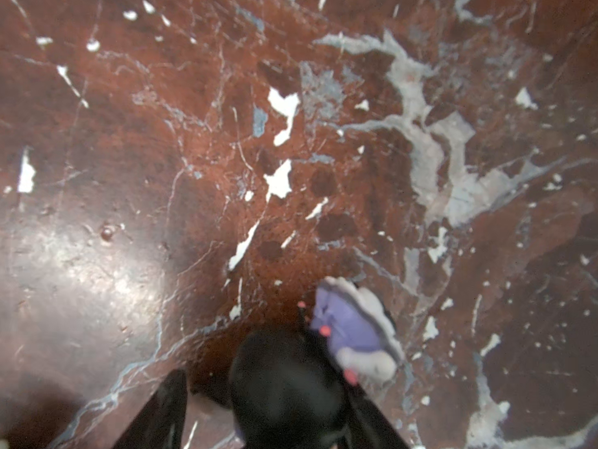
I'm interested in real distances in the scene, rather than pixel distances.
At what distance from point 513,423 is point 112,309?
0.569 feet

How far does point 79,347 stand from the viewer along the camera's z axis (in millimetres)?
87

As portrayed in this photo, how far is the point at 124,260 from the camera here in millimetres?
87

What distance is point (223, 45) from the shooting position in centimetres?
8.7

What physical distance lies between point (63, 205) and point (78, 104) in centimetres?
3.1

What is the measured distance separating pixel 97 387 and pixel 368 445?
92 mm

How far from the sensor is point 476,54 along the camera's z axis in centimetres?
10.9

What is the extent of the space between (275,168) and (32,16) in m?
0.086

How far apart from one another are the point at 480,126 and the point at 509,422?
119 millimetres

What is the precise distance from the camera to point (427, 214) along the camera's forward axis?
0.113 m

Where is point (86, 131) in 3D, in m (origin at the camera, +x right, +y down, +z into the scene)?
(-0.069, -0.028, 0.079)

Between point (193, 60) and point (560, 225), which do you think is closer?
point (193, 60)

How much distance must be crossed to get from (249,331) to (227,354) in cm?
1.2

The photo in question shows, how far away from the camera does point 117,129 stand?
0.082 m

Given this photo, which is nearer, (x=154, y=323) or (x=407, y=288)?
(x=154, y=323)

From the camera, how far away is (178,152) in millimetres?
87

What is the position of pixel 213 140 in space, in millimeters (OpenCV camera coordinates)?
(-29, -26, 90)

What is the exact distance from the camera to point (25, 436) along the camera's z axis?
8.6 cm

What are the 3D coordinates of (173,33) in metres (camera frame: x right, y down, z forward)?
(-0.040, -0.057, 0.083)

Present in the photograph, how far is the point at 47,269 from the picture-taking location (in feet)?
0.267

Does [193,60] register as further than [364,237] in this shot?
No
